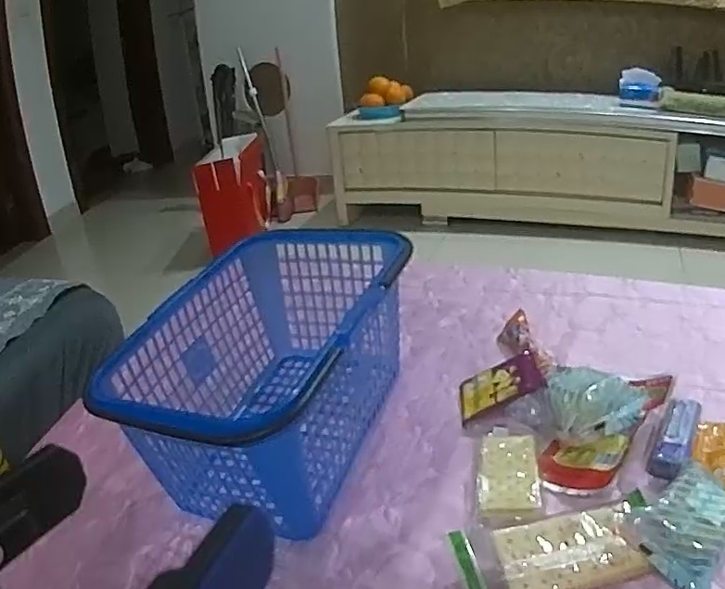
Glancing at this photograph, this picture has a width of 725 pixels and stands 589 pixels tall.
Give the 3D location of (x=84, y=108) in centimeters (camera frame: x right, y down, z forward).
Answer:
(-204.0, -131.7, 355.6)

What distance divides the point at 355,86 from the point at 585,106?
0.928 meters

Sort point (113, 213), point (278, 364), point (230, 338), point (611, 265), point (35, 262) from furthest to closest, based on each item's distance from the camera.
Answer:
point (113, 213) > point (35, 262) > point (611, 265) > point (278, 364) > point (230, 338)

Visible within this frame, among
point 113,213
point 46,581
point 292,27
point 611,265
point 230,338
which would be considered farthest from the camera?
point 113,213

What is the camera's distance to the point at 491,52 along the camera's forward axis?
1846mm

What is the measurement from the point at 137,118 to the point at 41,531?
3.807m

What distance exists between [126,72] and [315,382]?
145.21 inches

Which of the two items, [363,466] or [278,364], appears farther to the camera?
[278,364]

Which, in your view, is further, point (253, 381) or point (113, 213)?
point (113, 213)

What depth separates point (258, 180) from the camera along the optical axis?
1.949m

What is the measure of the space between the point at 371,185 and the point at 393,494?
158.5 centimetres

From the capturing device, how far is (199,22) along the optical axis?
2.162 meters

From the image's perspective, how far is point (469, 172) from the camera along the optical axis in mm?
1727

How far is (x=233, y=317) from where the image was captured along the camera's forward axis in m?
0.508

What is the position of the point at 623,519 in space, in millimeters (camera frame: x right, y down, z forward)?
(156, 139, 303)

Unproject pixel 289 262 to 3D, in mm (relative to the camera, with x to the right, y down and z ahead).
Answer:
(-68, -30, 528)

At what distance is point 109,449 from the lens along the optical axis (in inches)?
18.94

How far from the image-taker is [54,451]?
12.4cm

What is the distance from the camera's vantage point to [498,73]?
1877 mm

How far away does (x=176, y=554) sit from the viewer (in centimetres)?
36.8

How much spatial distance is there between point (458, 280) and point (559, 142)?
3.664 ft

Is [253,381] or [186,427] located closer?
[186,427]

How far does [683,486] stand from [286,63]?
7.107 ft
